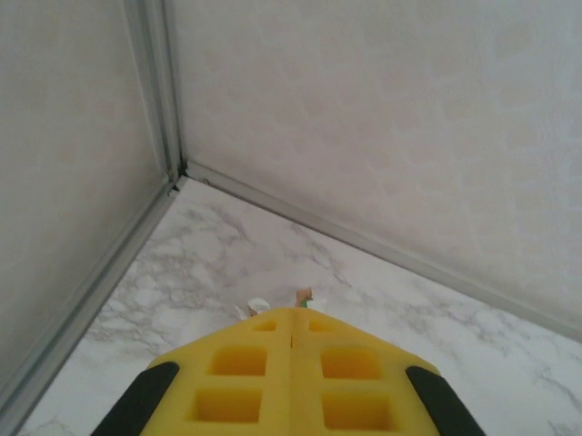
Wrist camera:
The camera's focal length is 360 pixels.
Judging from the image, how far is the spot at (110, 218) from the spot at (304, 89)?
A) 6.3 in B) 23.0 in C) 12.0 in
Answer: C) 12.0 in
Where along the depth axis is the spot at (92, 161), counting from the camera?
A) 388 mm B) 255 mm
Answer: A) 388 mm
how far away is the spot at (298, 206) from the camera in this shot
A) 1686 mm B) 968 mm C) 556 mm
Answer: C) 556 mm
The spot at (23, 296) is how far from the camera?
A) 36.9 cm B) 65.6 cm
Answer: A) 36.9 cm
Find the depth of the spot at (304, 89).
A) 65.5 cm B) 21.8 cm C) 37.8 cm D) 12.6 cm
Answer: C) 37.8 cm
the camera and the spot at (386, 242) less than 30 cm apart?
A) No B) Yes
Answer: A) No
